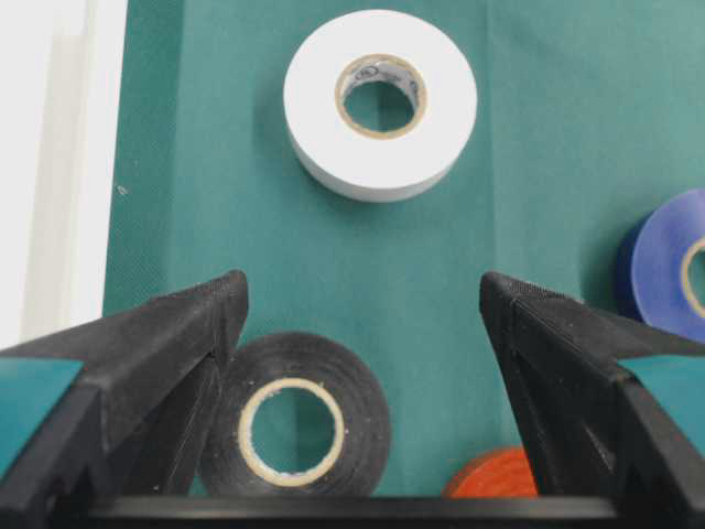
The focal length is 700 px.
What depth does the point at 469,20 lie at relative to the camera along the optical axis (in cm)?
30.4

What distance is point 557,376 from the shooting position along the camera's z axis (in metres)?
0.118

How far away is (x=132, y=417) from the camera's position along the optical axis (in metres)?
0.102

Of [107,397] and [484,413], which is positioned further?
[484,413]

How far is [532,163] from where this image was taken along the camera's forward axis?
0.957ft

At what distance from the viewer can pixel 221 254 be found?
0.276 m

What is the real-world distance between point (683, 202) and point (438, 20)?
126 millimetres

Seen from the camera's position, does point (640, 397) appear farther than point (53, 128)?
No

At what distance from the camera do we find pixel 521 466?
24.5cm

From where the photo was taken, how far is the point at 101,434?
0.304ft

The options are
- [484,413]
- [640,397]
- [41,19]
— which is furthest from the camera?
[41,19]

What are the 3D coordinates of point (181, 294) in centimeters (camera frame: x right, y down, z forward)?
(-3.2, 0.7, 14.0)

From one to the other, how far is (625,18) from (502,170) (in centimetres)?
9.3

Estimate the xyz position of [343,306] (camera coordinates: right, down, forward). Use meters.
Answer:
(0.001, 0.019, 0.274)

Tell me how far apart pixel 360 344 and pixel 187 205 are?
0.289ft

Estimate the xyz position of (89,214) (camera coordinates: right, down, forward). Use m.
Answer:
(-0.083, -0.015, 0.230)

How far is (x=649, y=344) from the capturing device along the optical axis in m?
0.107

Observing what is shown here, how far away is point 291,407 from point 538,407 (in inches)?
5.70

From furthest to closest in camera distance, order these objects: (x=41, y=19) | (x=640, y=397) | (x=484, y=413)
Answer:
(x=41, y=19), (x=484, y=413), (x=640, y=397)

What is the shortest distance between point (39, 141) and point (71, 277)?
5.9 centimetres

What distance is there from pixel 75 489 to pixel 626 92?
0.283 m

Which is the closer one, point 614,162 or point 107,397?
point 107,397

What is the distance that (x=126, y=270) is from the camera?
0.893 feet
